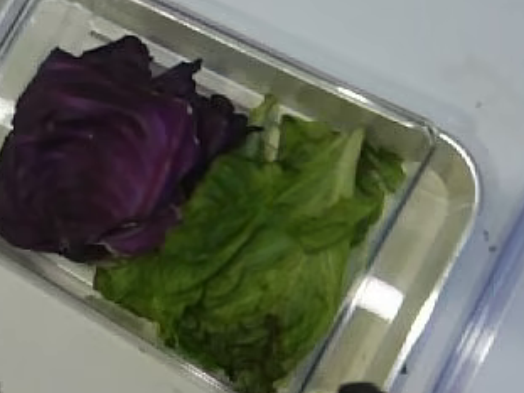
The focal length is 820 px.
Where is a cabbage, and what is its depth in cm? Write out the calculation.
Position in the image: (110, 142)
Edge pixels: (27, 248), (165, 72)
Size in the image = √((165 - 27)² + (248 - 72)²) = 224 px
Real size ≈ 10.2 cm
Distance = focal length · real size / size in the image = 820 · 10.2 / 224 = 37.3 cm
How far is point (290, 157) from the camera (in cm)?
36.8
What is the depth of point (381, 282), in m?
0.365
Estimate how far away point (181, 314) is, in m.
0.343
